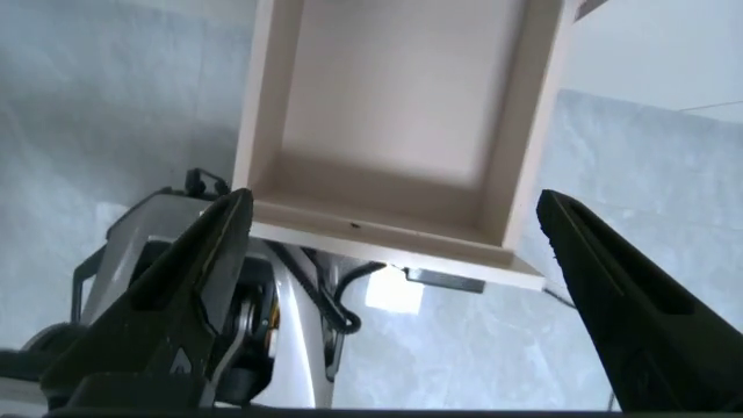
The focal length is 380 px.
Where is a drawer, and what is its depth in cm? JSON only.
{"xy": [401, 92], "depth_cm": 58.0}
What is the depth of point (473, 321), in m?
1.040
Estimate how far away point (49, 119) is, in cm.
95.1
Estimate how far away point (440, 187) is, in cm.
60.3
